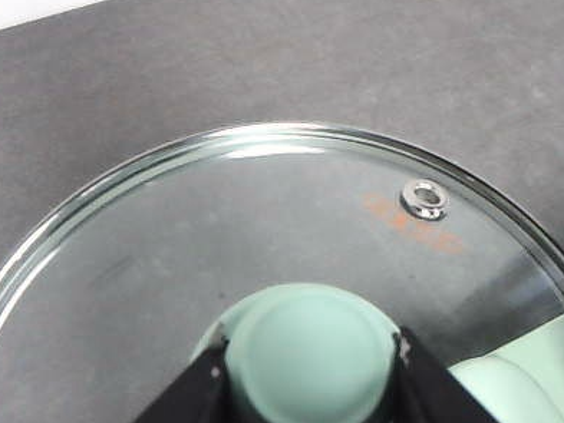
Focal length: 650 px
The depth gap between the point at (530,267) and the farther point at (513,382) is 10 cm.
The depth gap between the point at (178,382) and the farther point at (244,189) is 7 cm.
The depth gap between the point at (313,267) and the farther point at (211,55) is 31 cm.
Between the point at (178,382) and the point at (244,189), the distance is 8 cm.
From the viewpoint of this photo, the point at (141,53) is 48 cm away.
